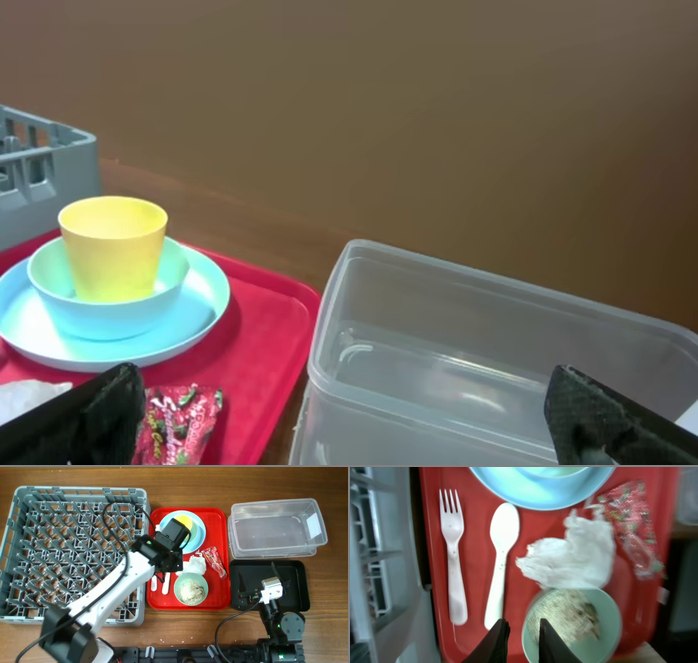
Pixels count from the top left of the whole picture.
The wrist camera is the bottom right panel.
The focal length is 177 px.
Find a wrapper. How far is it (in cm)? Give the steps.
Position in the image: (633, 527)
Endpoints: (618, 486), (655, 572)
Size in pixels = sqrt((655 - 618)^2 + (572 - 486)^2) = 94 px
Physical size: about 12.7 cm
Distance from the camera = focal length * physical size / size in pixels = 177 * 12.7 / 94 = 23.9 cm
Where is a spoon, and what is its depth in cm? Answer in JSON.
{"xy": [499, 560], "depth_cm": 21.7}
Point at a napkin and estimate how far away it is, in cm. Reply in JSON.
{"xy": [573, 553], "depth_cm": 19.5}
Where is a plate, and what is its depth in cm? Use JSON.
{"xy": [540, 489], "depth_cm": 20.3}
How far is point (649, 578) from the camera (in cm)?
24.7
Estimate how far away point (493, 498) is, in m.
0.21
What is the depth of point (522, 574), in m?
0.23
